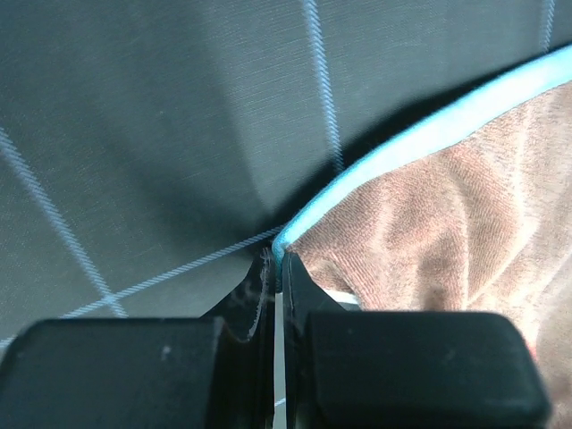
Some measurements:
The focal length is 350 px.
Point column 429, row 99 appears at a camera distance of 5.9in.
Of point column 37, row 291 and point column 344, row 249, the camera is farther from point column 344, row 249.
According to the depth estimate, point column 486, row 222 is 7.1in from the camera.
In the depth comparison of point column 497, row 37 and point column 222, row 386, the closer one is point column 222, row 386.
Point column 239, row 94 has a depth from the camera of 4.8in.
